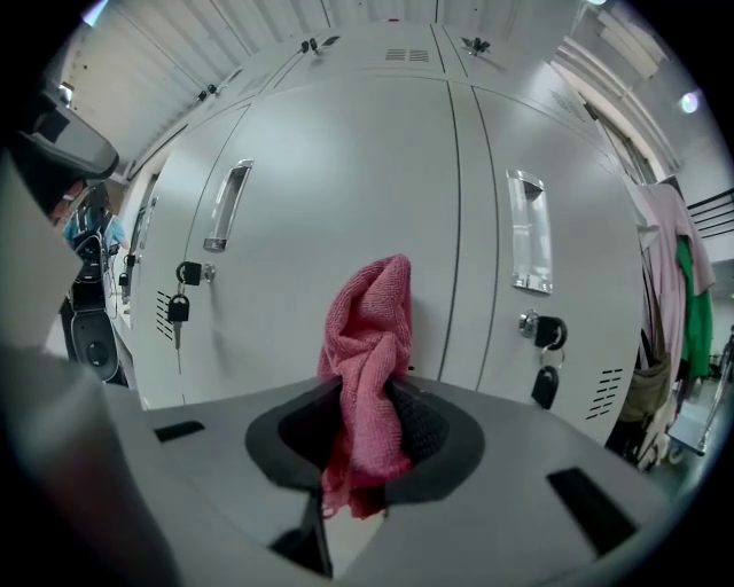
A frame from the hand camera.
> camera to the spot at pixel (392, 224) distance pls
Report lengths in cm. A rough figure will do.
12 centimeters
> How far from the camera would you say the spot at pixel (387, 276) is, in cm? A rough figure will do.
11 centimeters
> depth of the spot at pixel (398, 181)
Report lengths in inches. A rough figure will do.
5 inches
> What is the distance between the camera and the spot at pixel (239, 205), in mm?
142 millimeters
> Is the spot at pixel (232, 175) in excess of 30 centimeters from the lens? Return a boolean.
false
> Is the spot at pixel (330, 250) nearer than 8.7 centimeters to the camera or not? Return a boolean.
false
